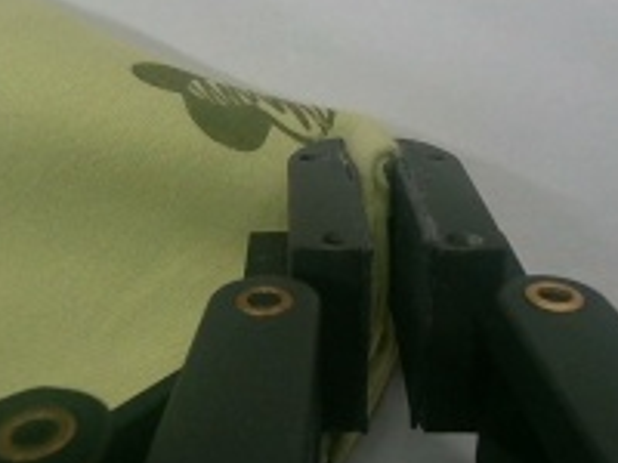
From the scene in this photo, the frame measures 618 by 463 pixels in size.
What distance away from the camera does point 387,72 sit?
128mm

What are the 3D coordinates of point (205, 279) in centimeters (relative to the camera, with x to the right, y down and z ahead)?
(-1.7, 0.8, 10.9)

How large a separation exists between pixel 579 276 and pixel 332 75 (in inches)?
2.33

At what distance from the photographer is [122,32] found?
5.85 inches

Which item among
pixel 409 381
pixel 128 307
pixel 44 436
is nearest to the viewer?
pixel 44 436

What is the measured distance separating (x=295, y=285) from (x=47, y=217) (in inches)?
2.44

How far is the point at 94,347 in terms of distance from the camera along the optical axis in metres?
0.11

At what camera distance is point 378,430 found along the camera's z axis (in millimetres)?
98

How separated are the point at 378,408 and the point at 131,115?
6.3 cm

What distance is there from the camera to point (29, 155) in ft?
0.39

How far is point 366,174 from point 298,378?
4.8cm

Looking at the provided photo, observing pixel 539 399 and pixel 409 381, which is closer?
pixel 539 399

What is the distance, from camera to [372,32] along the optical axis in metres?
0.13

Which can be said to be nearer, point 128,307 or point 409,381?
point 409,381

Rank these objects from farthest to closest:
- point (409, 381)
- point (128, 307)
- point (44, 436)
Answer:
1. point (128, 307)
2. point (409, 381)
3. point (44, 436)

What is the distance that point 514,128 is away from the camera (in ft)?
0.39

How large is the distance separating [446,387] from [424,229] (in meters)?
0.02

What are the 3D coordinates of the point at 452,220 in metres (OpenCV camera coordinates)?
(0.018, -0.001, 0.082)

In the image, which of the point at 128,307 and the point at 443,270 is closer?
the point at 443,270

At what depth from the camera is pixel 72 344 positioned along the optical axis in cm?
10.9

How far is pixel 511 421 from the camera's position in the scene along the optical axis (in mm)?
72

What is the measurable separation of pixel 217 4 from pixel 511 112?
68 mm

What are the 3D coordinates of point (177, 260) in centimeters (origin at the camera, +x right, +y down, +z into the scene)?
(-2.2, 0.5, 11.2)
